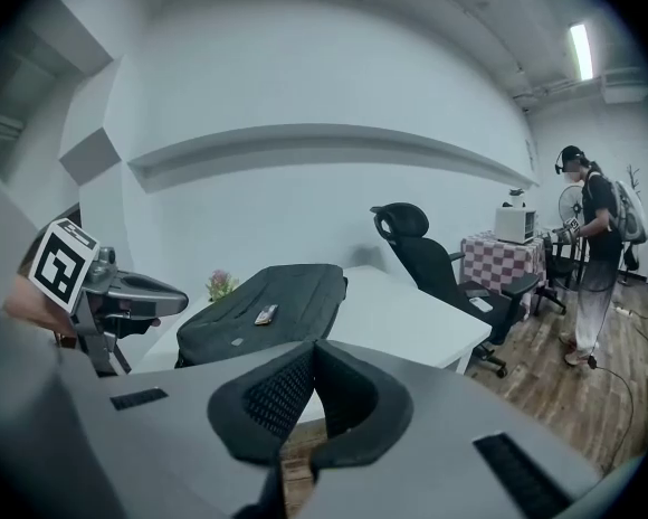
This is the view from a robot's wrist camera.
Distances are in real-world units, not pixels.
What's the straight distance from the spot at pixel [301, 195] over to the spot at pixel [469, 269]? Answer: 155.5 centimetres
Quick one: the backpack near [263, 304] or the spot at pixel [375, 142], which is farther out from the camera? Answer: The spot at pixel [375, 142]
